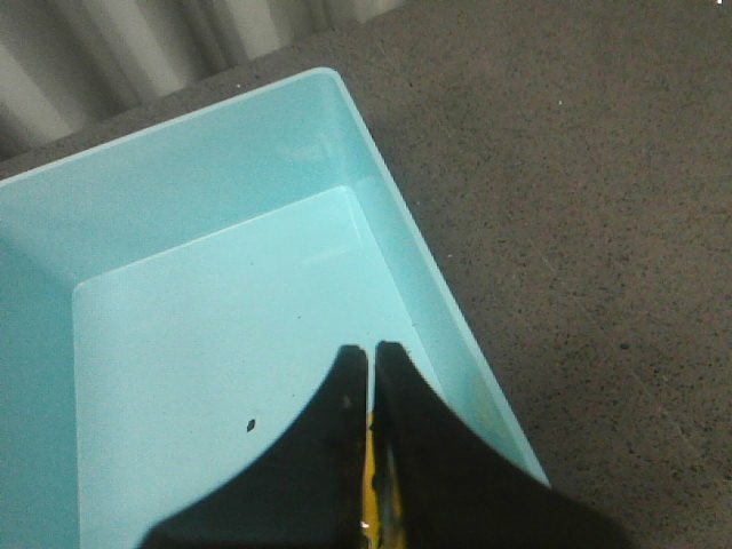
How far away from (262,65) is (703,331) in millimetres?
404

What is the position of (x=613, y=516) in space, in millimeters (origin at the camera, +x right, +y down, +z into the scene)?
(123, 132, 284)

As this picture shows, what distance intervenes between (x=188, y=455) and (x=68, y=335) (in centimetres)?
12.2

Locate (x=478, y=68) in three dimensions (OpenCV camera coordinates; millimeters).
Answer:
(94, -154, 476)

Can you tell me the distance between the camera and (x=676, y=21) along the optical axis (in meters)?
0.474

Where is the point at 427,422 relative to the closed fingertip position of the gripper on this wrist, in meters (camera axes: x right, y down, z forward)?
(0.009, -0.008, -0.035)

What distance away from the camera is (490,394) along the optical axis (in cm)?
22.3

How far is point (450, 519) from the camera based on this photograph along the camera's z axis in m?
0.055

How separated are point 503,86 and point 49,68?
0.365m

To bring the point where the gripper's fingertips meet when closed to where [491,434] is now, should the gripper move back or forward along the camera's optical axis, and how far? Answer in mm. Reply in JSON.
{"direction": "forward", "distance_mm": 126}

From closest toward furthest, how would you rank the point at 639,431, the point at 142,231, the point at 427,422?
the point at 427,422, the point at 639,431, the point at 142,231

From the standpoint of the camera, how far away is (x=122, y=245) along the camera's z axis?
1.282ft

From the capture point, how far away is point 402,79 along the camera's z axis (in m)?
0.481

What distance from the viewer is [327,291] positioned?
0.372m

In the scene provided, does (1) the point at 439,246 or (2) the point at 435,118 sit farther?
(2) the point at 435,118

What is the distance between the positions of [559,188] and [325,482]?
1.212 feet

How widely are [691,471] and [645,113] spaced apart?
0.842ft

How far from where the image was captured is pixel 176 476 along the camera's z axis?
0.319 m

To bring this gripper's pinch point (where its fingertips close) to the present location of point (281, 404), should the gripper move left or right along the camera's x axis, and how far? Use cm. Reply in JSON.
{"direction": "left", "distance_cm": 5.0}

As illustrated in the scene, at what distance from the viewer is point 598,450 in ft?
0.992

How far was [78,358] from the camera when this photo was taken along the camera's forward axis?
0.369 metres

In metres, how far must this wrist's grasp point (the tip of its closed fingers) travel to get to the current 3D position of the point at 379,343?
0.219

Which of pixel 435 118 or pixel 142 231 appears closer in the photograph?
pixel 142 231

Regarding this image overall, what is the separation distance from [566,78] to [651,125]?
0.252 feet

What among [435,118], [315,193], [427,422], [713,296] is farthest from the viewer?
[435,118]

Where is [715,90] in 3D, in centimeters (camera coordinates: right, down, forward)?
(26.2, -12.1, 42.8)

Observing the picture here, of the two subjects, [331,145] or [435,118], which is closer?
[331,145]
